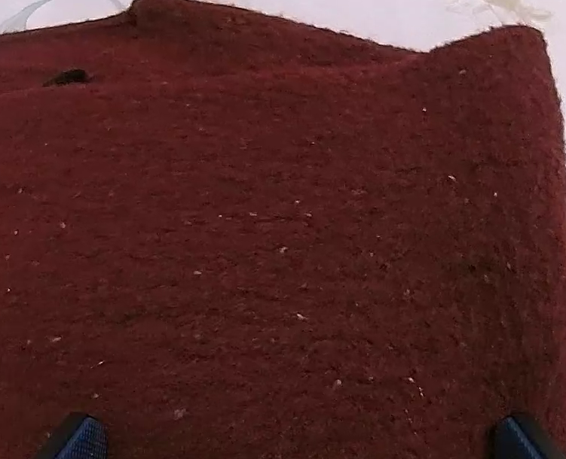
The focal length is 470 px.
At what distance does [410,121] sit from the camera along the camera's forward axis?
0.447ft

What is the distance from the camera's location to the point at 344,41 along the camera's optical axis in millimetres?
175

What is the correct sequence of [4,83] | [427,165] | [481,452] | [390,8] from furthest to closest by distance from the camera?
[390,8]
[4,83]
[427,165]
[481,452]

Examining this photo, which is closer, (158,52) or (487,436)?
(487,436)

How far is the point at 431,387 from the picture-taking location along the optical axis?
0.104m

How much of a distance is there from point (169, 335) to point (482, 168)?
0.096m

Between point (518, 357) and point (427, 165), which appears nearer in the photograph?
point (518, 357)

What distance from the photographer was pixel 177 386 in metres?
0.104

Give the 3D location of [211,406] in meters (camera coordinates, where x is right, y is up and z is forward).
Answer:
(-0.017, -0.041, 0.102)

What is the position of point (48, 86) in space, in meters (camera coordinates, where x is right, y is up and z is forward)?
(-0.092, 0.058, 0.161)

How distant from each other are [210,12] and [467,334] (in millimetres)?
160

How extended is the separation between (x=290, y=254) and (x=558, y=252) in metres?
0.072

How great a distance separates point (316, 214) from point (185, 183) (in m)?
0.038

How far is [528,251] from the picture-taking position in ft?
0.363

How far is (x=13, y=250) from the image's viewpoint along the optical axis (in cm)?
12.1

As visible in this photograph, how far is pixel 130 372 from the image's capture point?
0.106 m

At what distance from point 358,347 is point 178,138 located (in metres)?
0.080

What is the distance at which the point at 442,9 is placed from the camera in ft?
0.736

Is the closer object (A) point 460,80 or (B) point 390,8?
(A) point 460,80

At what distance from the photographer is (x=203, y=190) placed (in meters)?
0.129

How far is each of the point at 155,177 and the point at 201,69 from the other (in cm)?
6.1

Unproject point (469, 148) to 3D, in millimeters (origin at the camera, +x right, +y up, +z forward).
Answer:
(54, 25, 127)

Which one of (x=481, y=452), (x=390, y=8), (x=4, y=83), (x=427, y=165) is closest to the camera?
(x=481, y=452)
